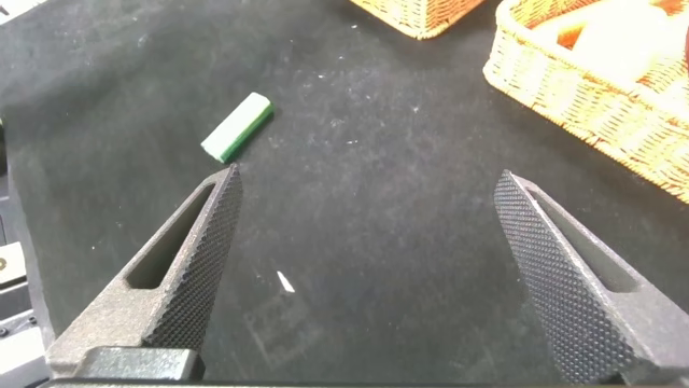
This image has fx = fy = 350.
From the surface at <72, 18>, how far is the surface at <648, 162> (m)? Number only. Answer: 0.775
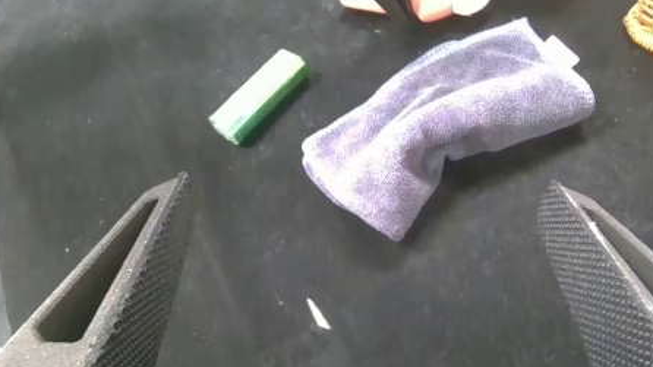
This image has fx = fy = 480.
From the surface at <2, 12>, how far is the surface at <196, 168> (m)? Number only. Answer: 0.382
